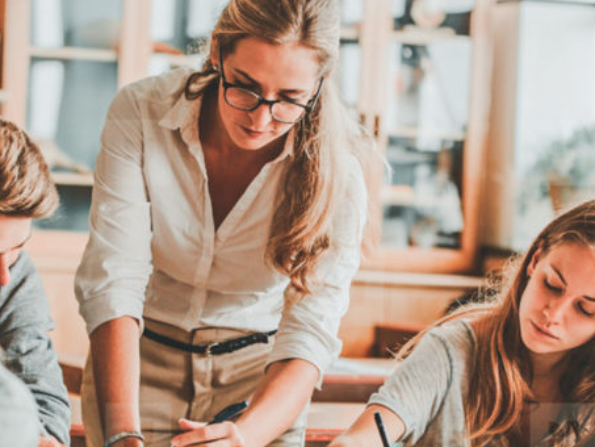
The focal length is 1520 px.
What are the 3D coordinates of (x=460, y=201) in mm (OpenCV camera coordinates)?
(645, -86, 6027)

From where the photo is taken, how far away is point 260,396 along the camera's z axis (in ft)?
7.58

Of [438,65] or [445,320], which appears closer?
[445,320]

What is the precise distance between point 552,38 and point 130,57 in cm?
164

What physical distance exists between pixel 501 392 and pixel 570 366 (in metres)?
0.17

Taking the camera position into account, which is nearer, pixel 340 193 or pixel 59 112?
pixel 340 193

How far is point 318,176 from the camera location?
2.39m

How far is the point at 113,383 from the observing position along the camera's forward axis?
2270 mm

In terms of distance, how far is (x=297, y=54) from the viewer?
87.6 inches

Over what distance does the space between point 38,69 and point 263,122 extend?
3.40 m

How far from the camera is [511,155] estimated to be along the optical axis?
5962 millimetres

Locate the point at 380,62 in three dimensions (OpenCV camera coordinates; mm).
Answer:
(318, -615, 5863)

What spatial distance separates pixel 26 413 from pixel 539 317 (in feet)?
4.10

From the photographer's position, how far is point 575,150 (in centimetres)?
569

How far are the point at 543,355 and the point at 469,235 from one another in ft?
11.7

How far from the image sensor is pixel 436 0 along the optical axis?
19.6 feet

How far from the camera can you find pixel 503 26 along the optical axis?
604 centimetres

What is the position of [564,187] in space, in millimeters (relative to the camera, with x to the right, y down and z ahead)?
(984, -134, 5606)

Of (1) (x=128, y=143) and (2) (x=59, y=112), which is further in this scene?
(2) (x=59, y=112)

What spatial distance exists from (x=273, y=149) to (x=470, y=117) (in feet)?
11.9

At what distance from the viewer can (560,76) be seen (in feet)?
19.5
